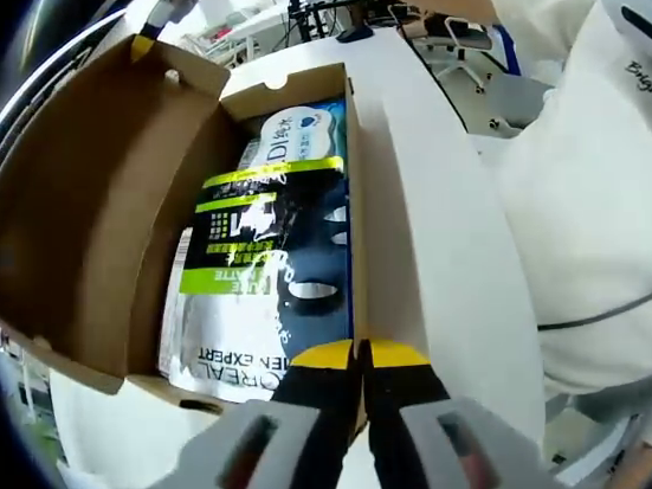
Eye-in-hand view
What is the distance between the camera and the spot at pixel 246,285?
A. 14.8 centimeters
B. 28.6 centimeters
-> A.
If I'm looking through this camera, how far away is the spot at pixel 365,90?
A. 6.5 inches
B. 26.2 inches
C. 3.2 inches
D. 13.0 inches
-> D.
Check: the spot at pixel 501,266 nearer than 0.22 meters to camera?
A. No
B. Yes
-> B.
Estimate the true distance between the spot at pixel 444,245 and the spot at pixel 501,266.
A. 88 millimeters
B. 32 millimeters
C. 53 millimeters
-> C.
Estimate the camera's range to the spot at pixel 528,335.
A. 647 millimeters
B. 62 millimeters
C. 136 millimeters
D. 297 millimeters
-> C.
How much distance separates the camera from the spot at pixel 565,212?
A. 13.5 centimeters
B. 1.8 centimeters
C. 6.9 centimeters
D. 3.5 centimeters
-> A.
